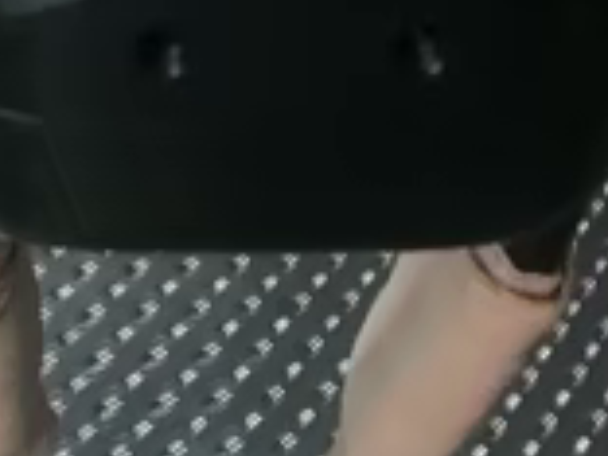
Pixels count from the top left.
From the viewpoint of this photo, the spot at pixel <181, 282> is 447 millimeters away.
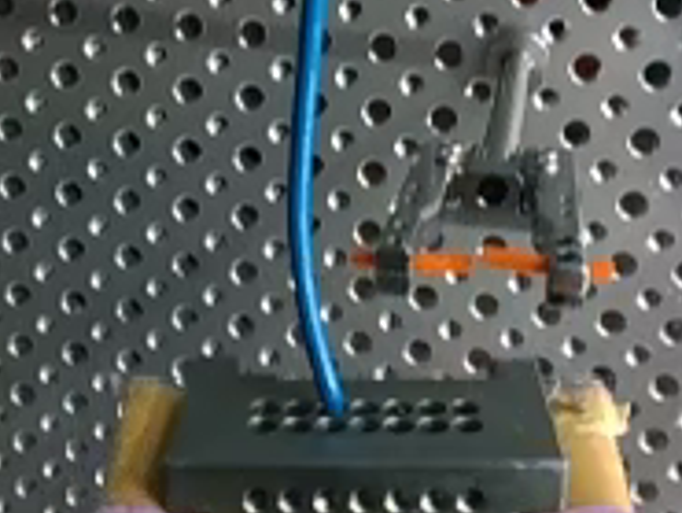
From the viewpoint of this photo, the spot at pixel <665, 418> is 360 millimeters away.
